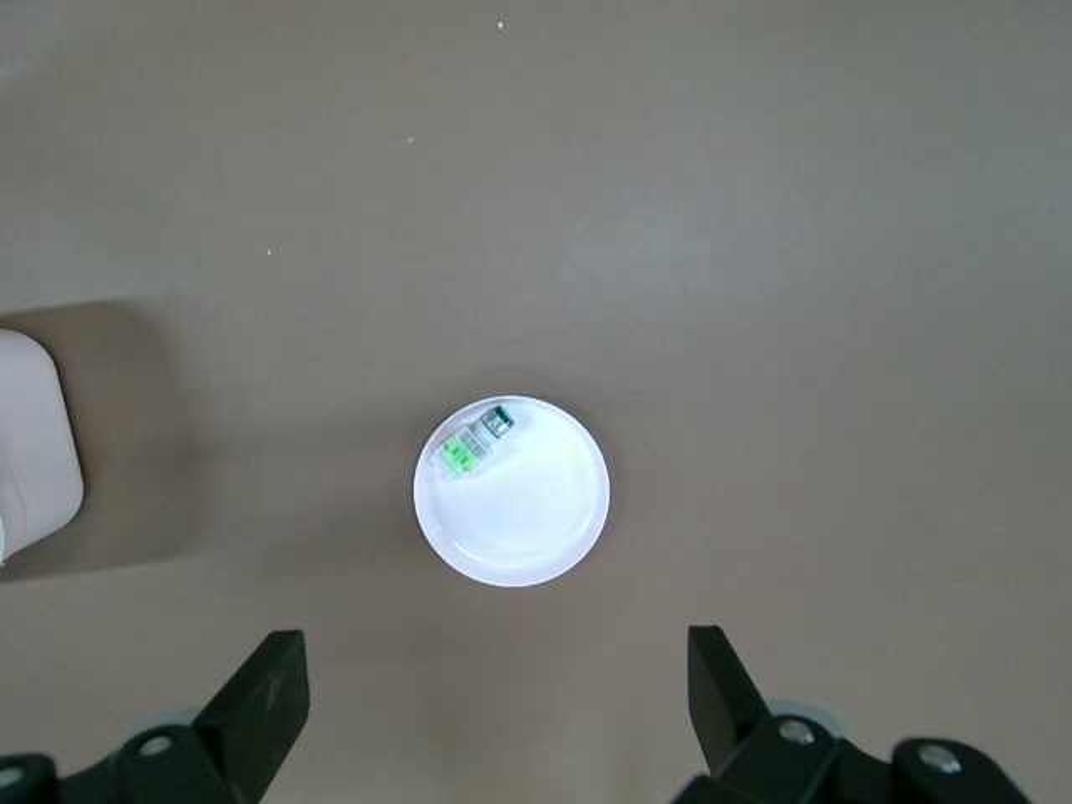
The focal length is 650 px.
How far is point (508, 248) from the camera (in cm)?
60.0
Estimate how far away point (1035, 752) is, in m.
0.658
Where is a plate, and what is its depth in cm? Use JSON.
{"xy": [515, 523], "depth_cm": 62.9}
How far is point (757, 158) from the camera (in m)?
0.587
